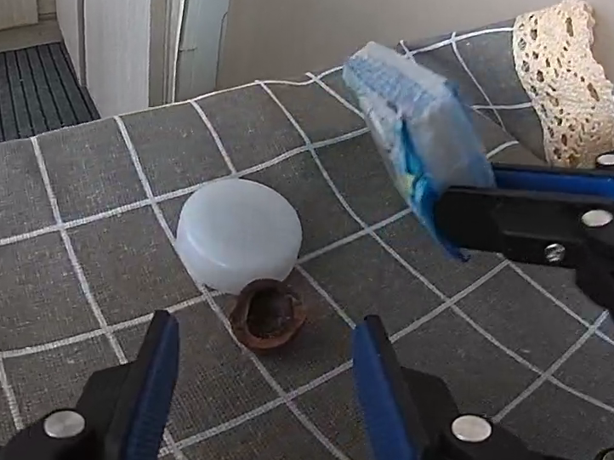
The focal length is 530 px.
How wide does the hand have to open to take the brown nutshell located at x=265, y=314?
0.021 m

What is the distance between the camera and the brown nutshell located at x=265, y=314?
0.145 m

distance from camera to the translucent white lid located at x=239, y=233?
0.158 m

